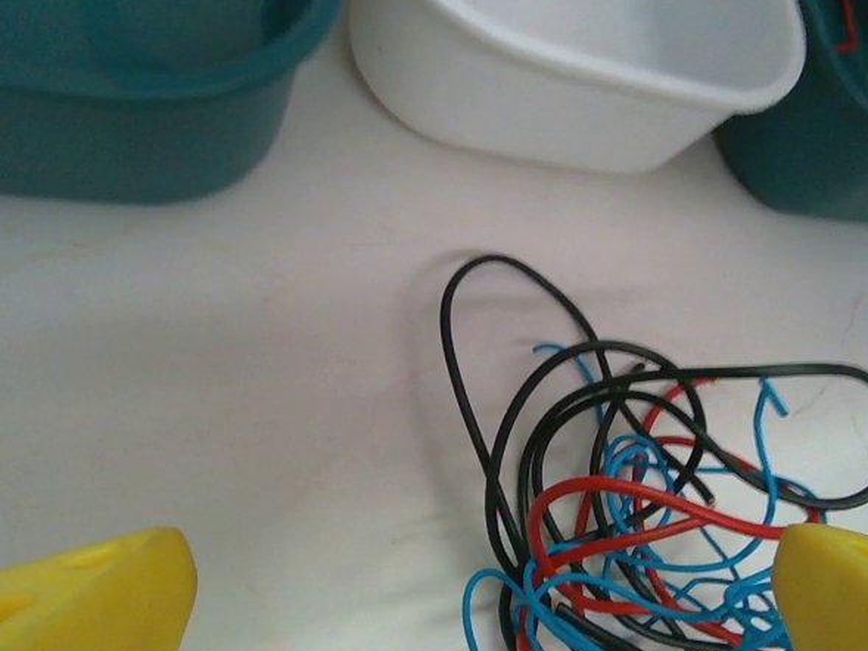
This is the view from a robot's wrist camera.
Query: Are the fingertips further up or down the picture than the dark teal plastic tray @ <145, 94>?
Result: In the picture, the fingertips appear further down.
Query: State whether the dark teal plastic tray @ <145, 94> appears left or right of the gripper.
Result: Left, no doubt.
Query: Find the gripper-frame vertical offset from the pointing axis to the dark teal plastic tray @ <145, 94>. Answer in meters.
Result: Go 0.067 meters up.
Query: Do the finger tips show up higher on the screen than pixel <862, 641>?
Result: Yes.
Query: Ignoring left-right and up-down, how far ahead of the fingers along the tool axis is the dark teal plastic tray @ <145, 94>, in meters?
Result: Close to 0.048 meters.
